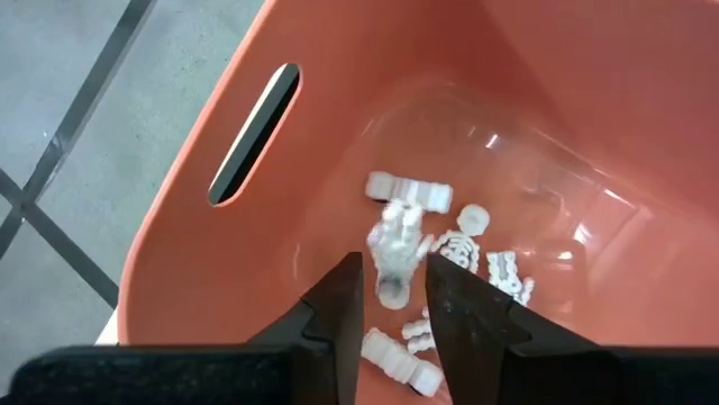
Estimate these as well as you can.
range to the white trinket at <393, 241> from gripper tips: 3 centimeters
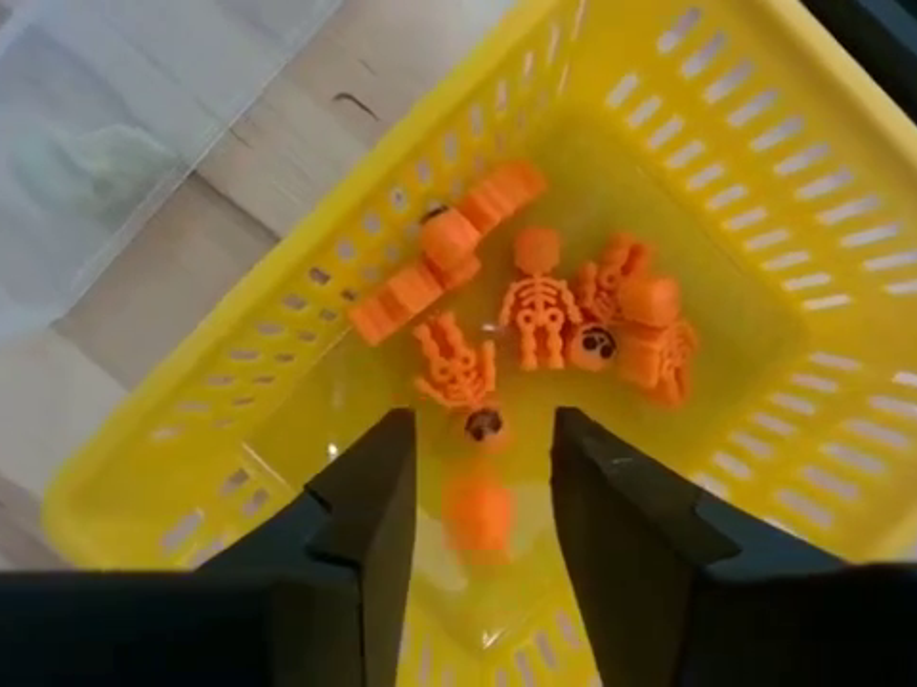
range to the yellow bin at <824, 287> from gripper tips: 9 centimeters
